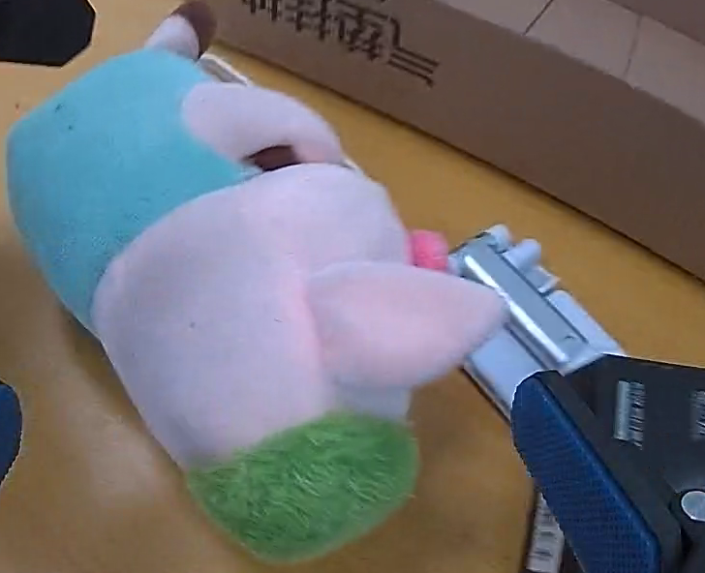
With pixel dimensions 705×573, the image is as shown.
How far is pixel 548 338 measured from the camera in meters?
0.248

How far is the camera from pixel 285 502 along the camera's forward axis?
14.7cm

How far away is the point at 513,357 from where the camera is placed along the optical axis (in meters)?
0.249

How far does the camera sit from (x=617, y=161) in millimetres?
287

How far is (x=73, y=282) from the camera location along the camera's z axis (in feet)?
0.575

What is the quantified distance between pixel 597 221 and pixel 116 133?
0.878 ft

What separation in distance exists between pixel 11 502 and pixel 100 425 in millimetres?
49

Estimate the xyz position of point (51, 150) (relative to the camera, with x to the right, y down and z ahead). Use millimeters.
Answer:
(-99, -44, 175)

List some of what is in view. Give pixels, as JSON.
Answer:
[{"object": "black box", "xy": [680, 482]}]

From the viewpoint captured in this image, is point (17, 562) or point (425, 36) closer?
point (17, 562)

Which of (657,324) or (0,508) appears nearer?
(0,508)

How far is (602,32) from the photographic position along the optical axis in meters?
0.464

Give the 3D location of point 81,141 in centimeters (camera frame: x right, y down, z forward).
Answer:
(-8.6, -4.5, 17.1)

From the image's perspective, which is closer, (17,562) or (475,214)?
(17,562)

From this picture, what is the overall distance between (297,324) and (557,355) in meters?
0.139

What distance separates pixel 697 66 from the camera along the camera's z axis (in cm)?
46.4

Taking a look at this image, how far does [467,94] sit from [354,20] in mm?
78

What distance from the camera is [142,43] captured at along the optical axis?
37.1 cm
